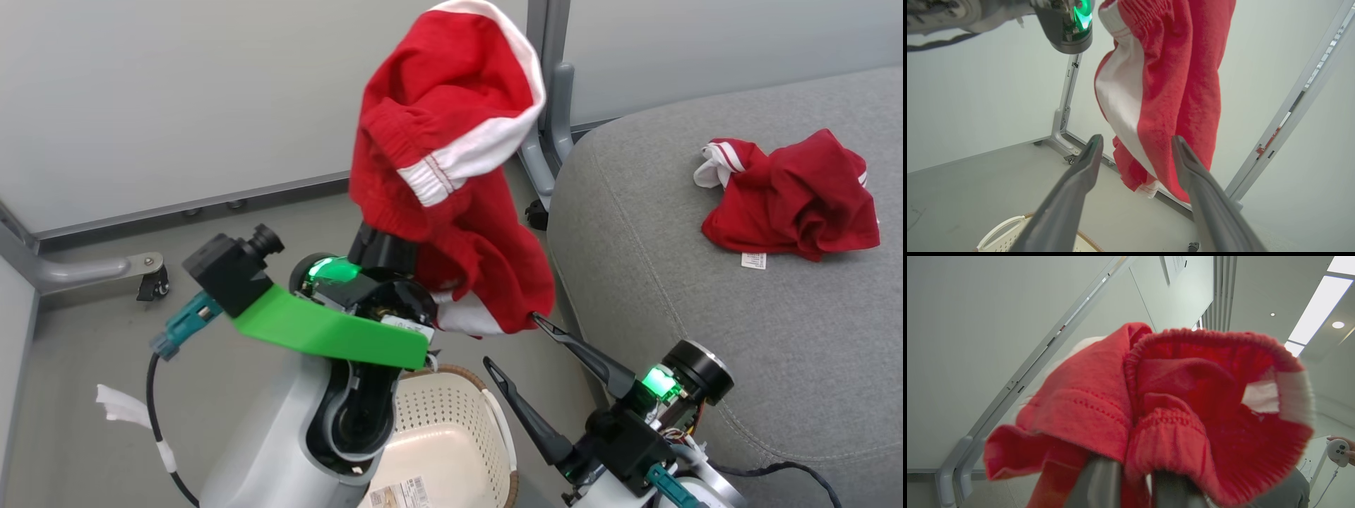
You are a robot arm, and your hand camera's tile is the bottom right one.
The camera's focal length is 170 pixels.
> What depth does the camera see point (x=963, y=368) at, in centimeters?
approximately 52.7 centimeters
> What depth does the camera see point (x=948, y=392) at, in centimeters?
approximately 52.5 centimeters
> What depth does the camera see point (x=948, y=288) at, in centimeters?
approximately 42.1 centimeters
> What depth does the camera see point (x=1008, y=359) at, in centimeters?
approximately 61.9 centimeters
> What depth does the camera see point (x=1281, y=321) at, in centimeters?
approximately 230.9 centimeters
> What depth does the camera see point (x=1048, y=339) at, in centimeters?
approximately 70.4 centimeters
